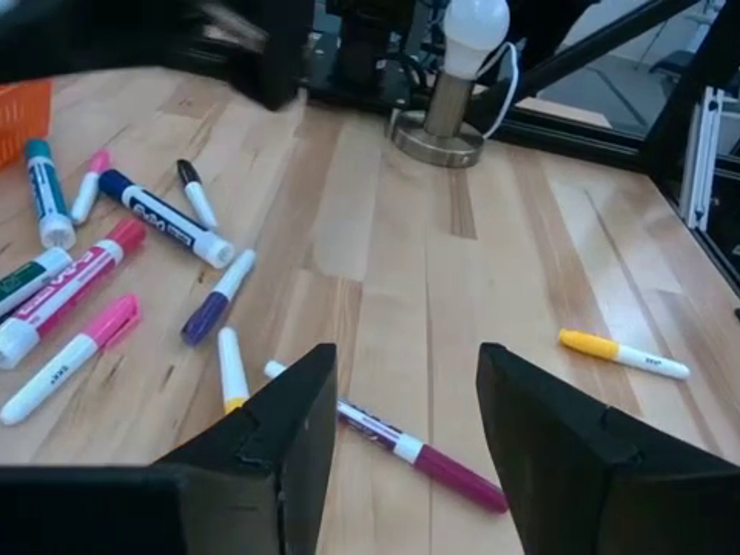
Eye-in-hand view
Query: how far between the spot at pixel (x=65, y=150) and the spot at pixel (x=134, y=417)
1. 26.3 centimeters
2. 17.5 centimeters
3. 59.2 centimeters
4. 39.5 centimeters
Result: 1. 26.3 centimeters
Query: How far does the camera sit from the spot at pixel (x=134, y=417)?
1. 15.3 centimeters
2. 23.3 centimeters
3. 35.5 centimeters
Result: 2. 23.3 centimeters
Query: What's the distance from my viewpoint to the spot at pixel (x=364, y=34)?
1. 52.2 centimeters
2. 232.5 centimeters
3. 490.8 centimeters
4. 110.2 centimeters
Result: 1. 52.2 centimeters
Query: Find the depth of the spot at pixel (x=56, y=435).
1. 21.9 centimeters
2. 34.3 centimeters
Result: 1. 21.9 centimeters
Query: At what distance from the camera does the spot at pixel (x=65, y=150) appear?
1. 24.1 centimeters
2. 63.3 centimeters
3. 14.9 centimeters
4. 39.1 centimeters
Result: 4. 39.1 centimeters
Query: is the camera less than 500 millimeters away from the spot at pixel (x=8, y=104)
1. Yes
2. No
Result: 1. Yes
